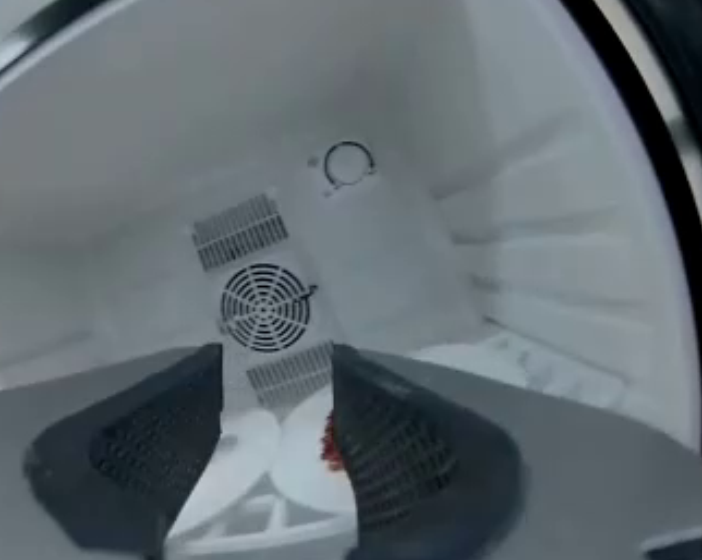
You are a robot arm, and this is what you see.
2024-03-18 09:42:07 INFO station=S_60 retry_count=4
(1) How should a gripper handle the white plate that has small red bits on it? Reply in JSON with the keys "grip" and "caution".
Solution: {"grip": "Hold the plate gently but firmly by its rim", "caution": "Keep it level and move slowly so the red bits don't slide off"}
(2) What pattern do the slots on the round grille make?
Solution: Concentric rings crossed by spokes
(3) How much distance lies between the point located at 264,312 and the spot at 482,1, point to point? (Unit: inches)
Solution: 10.7 inches.
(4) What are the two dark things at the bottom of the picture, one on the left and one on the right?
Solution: They are the two fingers of the gripper, with textured pads.
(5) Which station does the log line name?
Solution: S_60
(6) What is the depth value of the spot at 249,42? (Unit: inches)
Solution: 5.0 inches.
